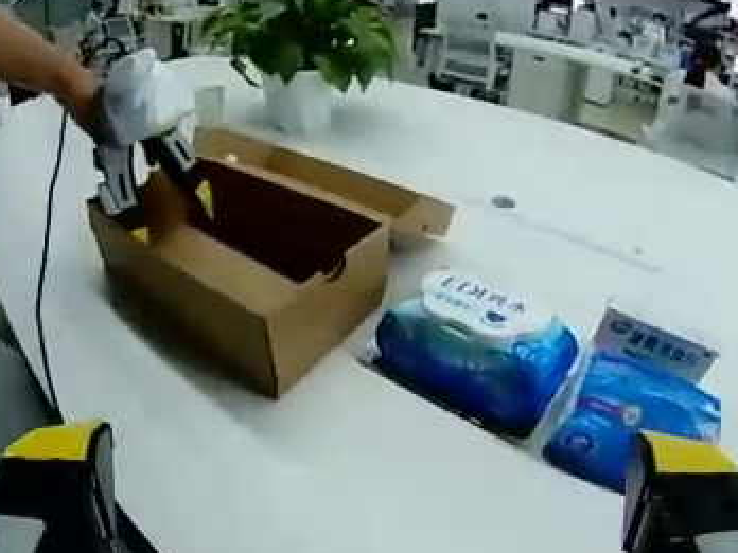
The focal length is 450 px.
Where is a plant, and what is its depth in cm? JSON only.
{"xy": [285, 30], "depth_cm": 74.2}
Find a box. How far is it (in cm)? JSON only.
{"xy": [270, 287], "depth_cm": 44.3}
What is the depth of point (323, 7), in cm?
74.1
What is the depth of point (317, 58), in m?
0.748
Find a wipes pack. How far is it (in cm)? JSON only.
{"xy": [478, 348], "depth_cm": 30.8}
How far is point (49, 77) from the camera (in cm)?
30.7
